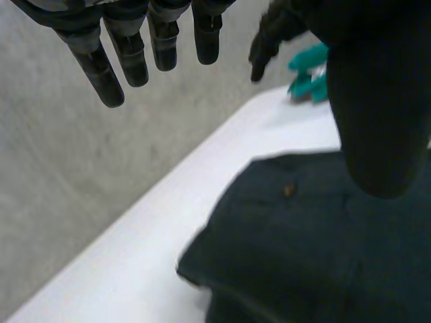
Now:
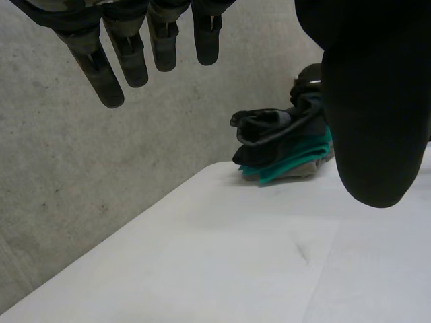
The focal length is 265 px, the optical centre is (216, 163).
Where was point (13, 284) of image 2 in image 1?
[88, 224]
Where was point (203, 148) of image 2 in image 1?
[245, 79]
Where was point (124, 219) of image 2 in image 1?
[175, 160]
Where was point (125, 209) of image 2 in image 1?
[174, 150]
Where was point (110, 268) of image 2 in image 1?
[168, 203]
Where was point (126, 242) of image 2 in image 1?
[180, 180]
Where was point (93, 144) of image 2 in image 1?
[132, 87]
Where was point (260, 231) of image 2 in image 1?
[320, 147]
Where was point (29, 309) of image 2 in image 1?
[106, 243]
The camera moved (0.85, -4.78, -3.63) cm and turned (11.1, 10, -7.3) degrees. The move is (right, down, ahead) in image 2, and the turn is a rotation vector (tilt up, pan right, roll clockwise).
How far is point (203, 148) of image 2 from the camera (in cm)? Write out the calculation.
Same point in image 1: (245, 79)
Lens distortion: small
Without the rotation = (245, 79) rotated by (-11.1, -10, 7.3) degrees = (205, 134)
Parallax in y = 134 - 148 = -14 px
Pixels from centre = 134 - 163 = -29 px
Depth = (focal length * move down - pixels from centre * move ahead) / parallax = (265 * (-4.78) - (-29) * (-3.63)) / (-14) = (-1266.7 - 105.27) / (-14) = -1371.97 / (-14) = 98.0 cm
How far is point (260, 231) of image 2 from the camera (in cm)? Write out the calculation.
Same point in image 1: (320, 147)
Lens distortion: small
Without the rotation = (320, 147) rotated by (-11.1, -10, 7.3) degrees = (268, 208)
Parallax in y = 208 - 231 = -23 px
Pixels from centre = 208 - 163 = 45 px
Depth = (focal length * move down - pixels from centre * move ahead) / parallax = (265 * (-4.78) - 45 * (-3.63)) / (-23) = (-1266.7 - (-163.35)) / (-23) = -1103.35 / (-23) = 48.0 cm
